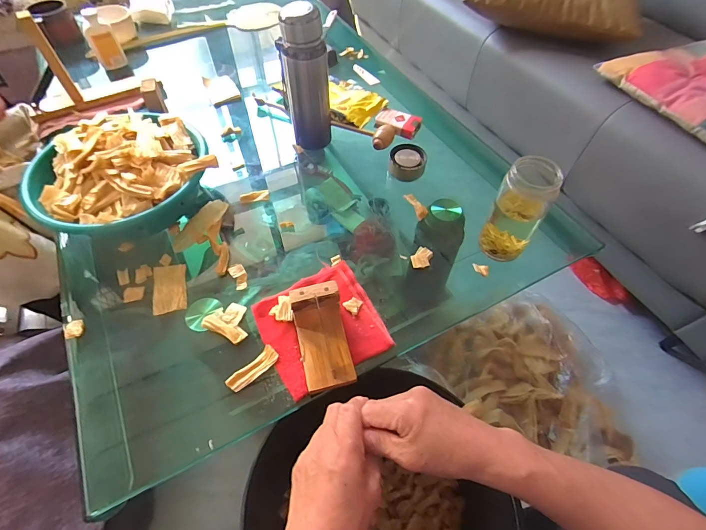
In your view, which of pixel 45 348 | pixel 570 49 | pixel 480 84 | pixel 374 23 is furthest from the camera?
pixel 374 23

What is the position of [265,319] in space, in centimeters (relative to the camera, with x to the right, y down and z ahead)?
(-12.0, 7.4, 50.2)

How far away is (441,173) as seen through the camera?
3.866ft

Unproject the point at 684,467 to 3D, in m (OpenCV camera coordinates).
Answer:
(0.767, 0.468, 0.849)

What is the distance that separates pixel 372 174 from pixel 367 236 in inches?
13.74

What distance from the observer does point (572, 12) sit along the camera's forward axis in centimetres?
79.2

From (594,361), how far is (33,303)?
4.147ft

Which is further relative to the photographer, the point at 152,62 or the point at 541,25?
the point at 152,62

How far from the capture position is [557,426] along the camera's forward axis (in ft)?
2.652

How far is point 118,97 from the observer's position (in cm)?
79.6

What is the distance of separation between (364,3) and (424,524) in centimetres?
160.1

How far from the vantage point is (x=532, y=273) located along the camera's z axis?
80.0cm

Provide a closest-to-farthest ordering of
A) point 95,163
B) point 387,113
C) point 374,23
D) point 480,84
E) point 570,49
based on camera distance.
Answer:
point 95,163, point 387,113, point 570,49, point 480,84, point 374,23

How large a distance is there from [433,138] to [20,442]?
1.125 metres

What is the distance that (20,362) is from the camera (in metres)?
0.570

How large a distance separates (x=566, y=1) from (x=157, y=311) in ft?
3.292

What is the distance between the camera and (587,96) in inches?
33.62

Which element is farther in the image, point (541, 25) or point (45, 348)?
point (541, 25)

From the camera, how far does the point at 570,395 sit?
0.847 metres

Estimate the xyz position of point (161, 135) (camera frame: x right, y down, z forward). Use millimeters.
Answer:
(-315, -213, 607)

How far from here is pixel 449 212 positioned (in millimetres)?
632

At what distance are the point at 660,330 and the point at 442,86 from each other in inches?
39.05

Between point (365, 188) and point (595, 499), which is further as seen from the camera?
point (365, 188)
